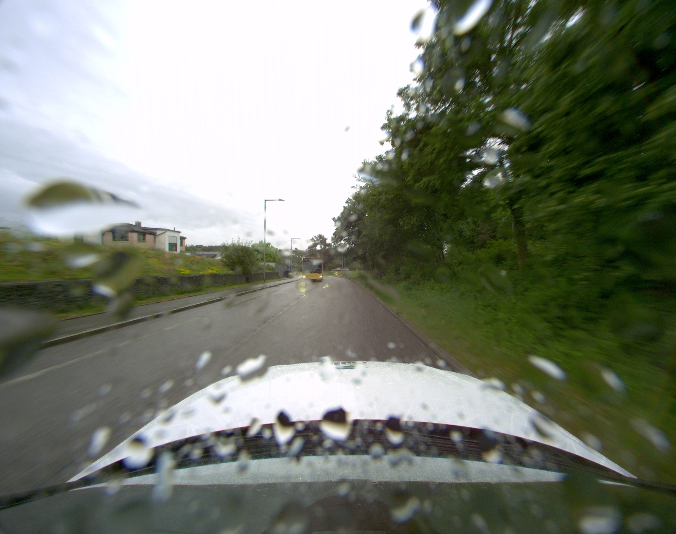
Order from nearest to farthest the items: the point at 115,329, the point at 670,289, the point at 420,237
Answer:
the point at 670,289, the point at 115,329, the point at 420,237

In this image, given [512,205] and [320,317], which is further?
[320,317]

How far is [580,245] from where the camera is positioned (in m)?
3.66

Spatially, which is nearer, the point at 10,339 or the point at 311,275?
the point at 10,339

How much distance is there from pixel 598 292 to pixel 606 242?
3.13 meters

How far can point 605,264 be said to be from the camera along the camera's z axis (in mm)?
3131

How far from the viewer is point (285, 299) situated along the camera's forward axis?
12739 mm

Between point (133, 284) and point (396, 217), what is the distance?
12654 mm

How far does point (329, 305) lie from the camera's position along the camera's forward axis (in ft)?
33.6

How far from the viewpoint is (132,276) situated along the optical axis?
10.3m

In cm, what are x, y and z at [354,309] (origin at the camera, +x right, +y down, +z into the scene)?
(42, 156, 918)

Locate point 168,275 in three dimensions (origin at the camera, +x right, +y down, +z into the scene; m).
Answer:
(-8.50, 0.51, 12.36)

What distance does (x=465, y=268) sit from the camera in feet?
43.5

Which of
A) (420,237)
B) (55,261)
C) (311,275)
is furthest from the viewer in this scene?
(311,275)

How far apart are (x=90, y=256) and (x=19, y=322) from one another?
4.54m

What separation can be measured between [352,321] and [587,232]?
5.24 m

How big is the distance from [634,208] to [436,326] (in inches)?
156

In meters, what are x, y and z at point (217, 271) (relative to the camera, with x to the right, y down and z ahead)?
(-9.15, 0.40, 18.50)

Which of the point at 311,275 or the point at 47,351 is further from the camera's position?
the point at 311,275

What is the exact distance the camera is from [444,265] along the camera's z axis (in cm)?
1410

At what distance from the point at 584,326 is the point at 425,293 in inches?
192

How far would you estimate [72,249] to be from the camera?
1000 cm

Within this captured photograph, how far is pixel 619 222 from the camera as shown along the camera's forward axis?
3148 mm
